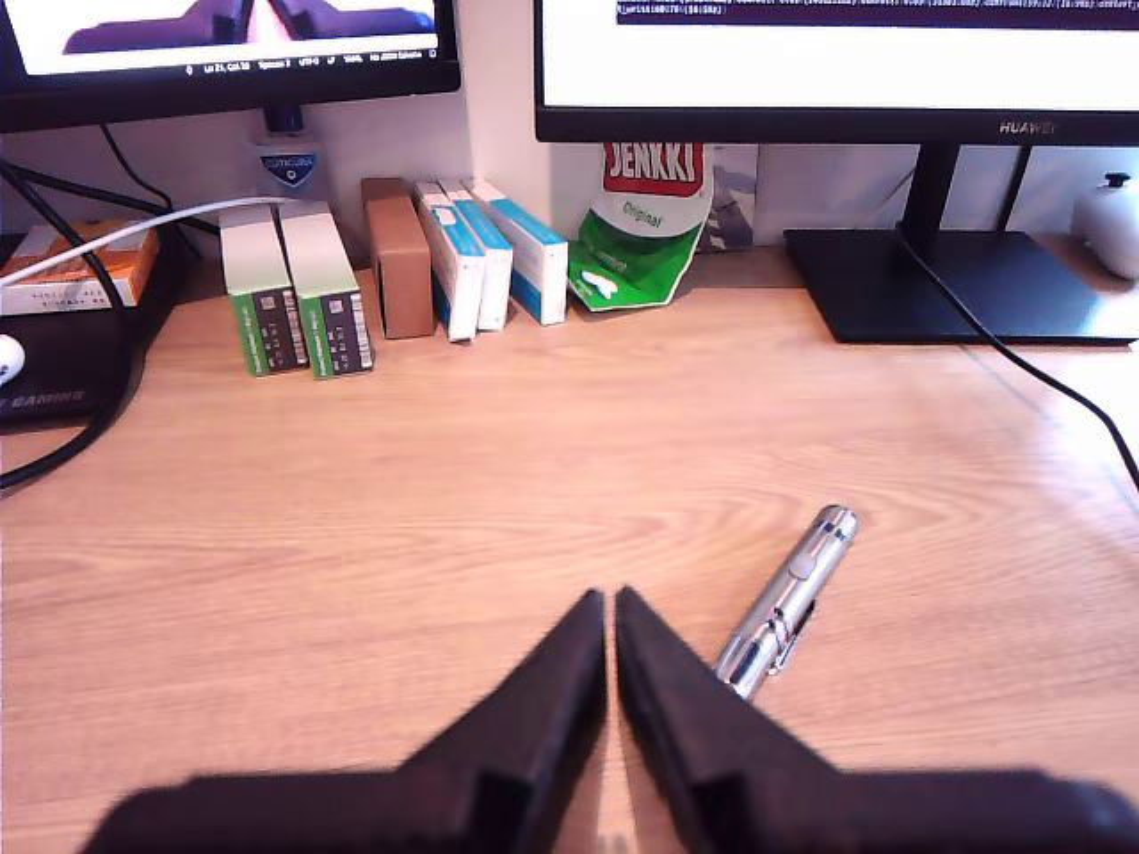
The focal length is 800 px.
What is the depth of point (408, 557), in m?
0.33
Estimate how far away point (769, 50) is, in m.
0.44
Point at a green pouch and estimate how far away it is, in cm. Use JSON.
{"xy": [643, 221], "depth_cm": 56.2}
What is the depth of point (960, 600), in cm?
30.8
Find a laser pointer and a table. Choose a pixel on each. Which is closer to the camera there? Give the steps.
Laser pointer: at (787, 596), depth: about 29.5 cm
Table: at (445, 499), depth: about 35.7 cm
Depths: 29.5 < 35.7
Closer: laser pointer
